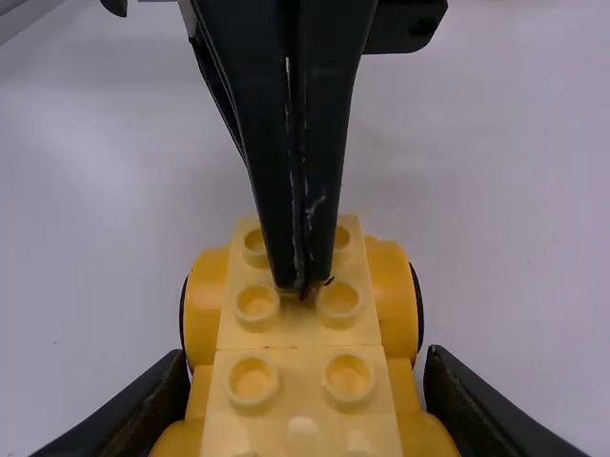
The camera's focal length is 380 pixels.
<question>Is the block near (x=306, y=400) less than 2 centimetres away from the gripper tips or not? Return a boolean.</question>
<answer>False</answer>
